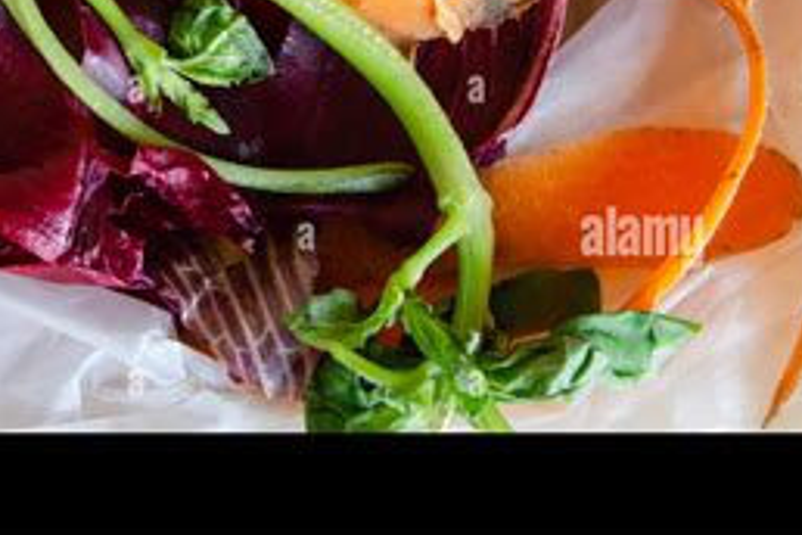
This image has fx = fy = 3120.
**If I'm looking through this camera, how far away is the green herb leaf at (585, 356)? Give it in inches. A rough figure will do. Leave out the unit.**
20

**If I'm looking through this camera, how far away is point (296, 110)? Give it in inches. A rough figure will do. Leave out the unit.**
21

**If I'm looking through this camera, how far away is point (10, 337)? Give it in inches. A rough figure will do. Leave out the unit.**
21

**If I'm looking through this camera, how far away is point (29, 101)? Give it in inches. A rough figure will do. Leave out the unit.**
21

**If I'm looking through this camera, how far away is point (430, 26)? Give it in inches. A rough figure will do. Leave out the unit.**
21

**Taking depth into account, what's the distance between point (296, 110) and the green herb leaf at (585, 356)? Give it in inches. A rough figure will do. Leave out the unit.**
3

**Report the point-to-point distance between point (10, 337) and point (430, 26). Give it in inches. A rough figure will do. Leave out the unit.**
4

